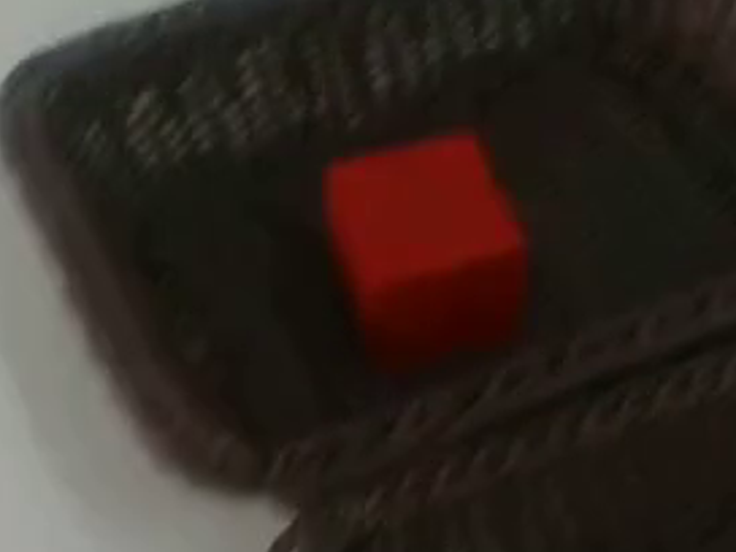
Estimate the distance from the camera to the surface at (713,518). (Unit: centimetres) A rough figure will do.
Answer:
approximately 50 cm
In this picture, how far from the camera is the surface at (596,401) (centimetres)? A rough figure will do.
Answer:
approximately 47 cm
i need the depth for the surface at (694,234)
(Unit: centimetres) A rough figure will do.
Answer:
approximately 57 cm
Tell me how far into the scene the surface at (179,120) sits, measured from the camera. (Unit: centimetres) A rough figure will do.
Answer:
approximately 57 cm
